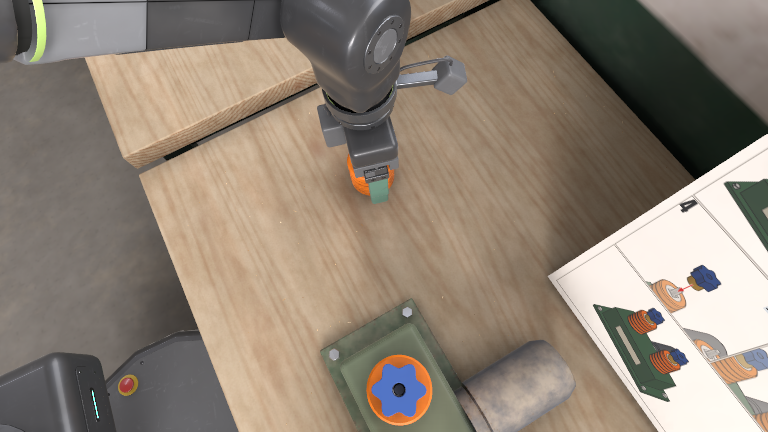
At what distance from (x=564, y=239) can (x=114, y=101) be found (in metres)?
0.64

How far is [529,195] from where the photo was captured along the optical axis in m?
0.57

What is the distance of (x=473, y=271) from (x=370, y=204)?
15.7cm

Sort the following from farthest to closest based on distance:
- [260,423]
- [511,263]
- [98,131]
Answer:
[98,131]
[511,263]
[260,423]

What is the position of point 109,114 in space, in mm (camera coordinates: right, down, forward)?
(-380, -140, 607)

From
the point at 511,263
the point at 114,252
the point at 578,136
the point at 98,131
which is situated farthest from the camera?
the point at 98,131

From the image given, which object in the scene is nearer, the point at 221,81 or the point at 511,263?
the point at 511,263

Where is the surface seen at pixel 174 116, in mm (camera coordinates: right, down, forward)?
(-287, -136, 601)

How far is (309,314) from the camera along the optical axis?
1.733ft

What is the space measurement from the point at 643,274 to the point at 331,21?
0.38 meters

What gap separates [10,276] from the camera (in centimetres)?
142.8

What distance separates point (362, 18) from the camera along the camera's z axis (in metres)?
0.29

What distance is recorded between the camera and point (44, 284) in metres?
1.41

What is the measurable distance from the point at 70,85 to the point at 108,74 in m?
1.37

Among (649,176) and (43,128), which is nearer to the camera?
(649,176)

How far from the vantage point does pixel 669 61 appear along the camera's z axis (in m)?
0.54

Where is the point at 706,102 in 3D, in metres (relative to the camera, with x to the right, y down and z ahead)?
(0.387, -0.136, 0.526)

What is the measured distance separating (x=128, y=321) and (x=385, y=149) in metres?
1.29

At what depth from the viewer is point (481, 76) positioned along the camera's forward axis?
0.64 m

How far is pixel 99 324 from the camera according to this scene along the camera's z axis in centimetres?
136.0

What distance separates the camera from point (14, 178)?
1.56 metres

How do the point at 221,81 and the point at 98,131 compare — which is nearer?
the point at 221,81

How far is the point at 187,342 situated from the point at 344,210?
29.16 inches
